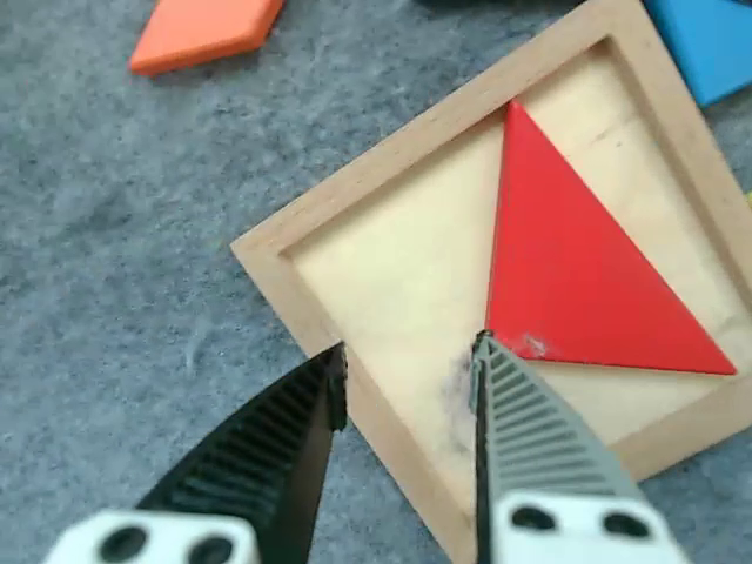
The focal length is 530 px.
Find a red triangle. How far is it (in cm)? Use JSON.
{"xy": [576, 283], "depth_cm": 14.2}
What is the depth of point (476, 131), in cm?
13.8
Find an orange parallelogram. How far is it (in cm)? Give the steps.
Pixel: (206, 28)
Opposite edges: (140, 38), (266, 38)
Size in pixels = 266 − 140 = 126 px
True size ≈ 3.1 cm
Distance from the camera = focal length × true size / size in pixels = 530 × 3.1 / 126 = 13.0 cm
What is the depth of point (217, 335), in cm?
16.0
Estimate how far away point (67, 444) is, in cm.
17.0
